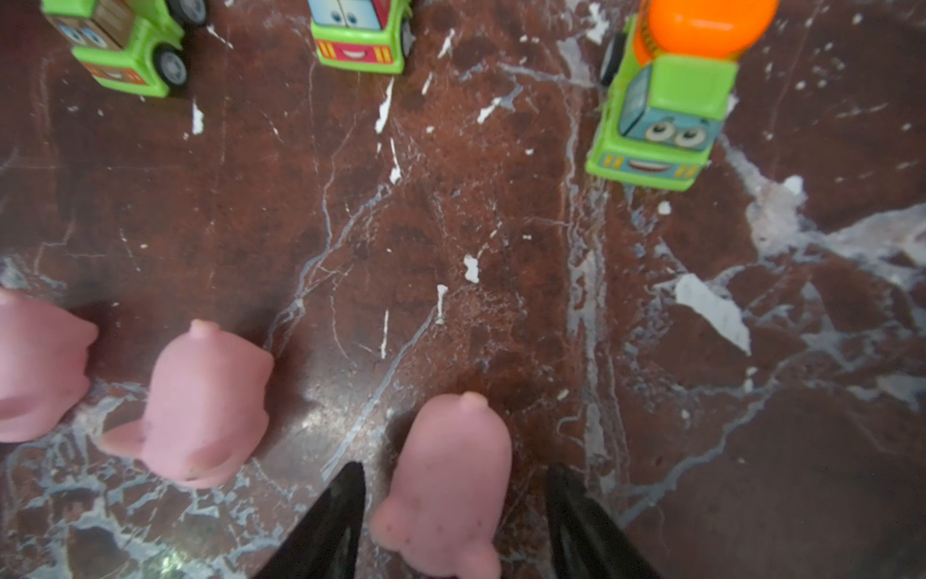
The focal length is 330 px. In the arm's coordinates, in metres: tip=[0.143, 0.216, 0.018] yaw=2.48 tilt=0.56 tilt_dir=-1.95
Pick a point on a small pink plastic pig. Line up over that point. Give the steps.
Small pink plastic pig: at (435, 519)
Spot straight below the gripper: (446, 478)
Offset right in the image ≈ -0.001 m
Offset up in the image ≈ -0.003 m
Image right, in the arm's axes = (cos(yaw), sin(yaw)) = (cos(2.48), sin(2.48)) = (-0.789, 0.614)
Image up, in the arm's axes = (-sin(yaw), cos(yaw)) = (-0.614, -0.789)
Move = offset right × image right + offset up × image up = -0.001 × (-0.789, 0.614) + (-0.003) × (-0.614, -0.789) = (0.003, 0.002) m
Goal = tip + move = (0.143, 0.216) + (0.003, 0.002) = (0.146, 0.218) m
Distance to move = √(0.003² + 0.002²) = 0.004 m
Lined up to begin with (within 0.02 m)? 0.004 < 0.02, so yes
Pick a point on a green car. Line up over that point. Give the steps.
Green car: at (663, 115)
Spot straight below the gripper: (446, 478)
Offset right in the image ≈ 0.054 m
Offset up in the image ≈ 0.088 m
Image right, in the arm's axes = (cos(yaw), sin(yaw)) = (cos(2.48), sin(2.48)) = (-0.789, 0.614)
Image up, in the arm's axes = (-sin(yaw), cos(yaw)) = (-0.614, -0.789)
Move = offset right × image right + offset up × image up = 0.054 × (-0.789, 0.614) + 0.088 × (-0.614, -0.789) = (-0.097, -0.036) m
Goal = tip + move = (0.143, 0.216) + (-0.097, -0.036) = (0.046, 0.180) m
Distance to move = √((-0.097)² + (-0.036)²) = 0.103 m
Lined up to begin with (within 0.02 m)? 0.103 ≥ 0.02, so no
